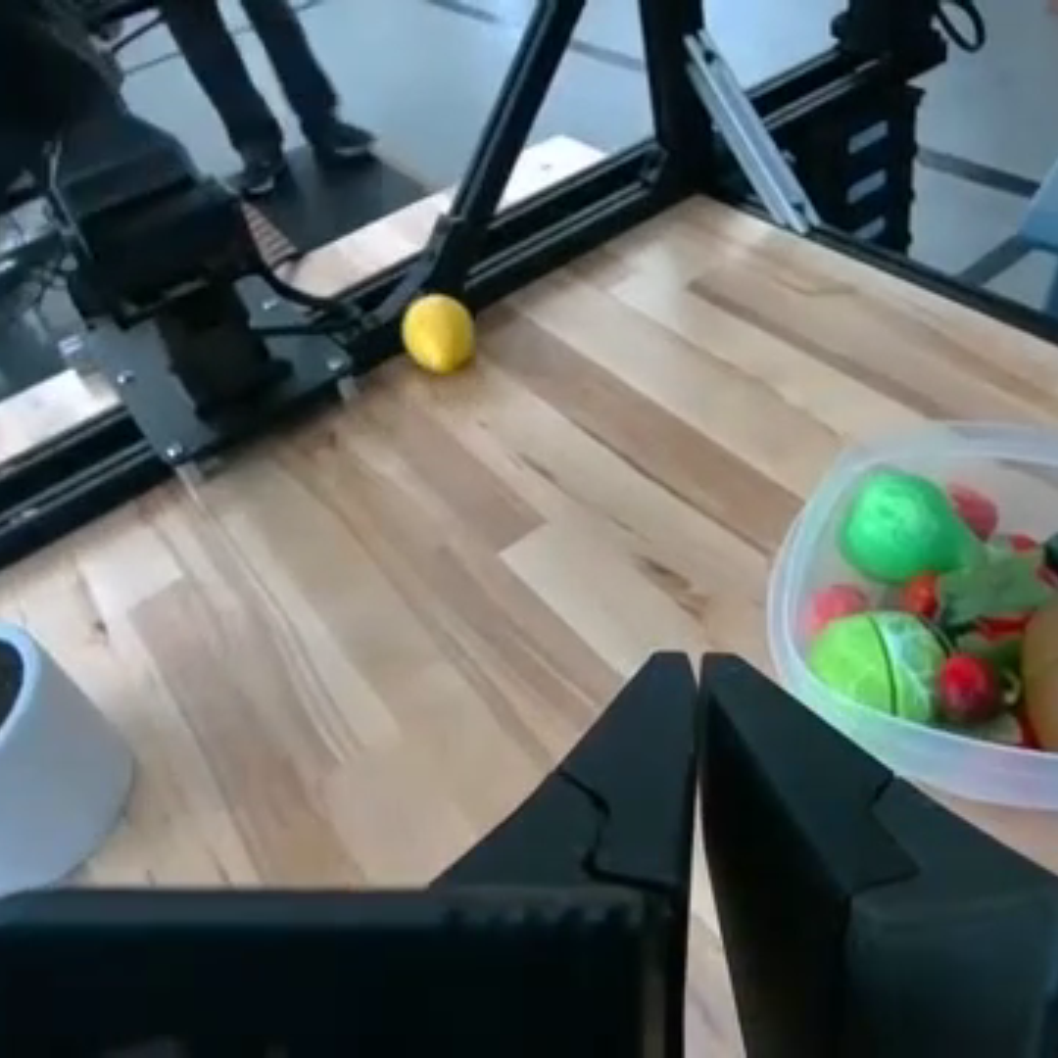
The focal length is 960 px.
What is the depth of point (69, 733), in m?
0.39
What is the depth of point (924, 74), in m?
0.83
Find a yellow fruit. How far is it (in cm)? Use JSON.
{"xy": [436, 321], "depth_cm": 61.0}
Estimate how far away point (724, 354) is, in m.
0.59
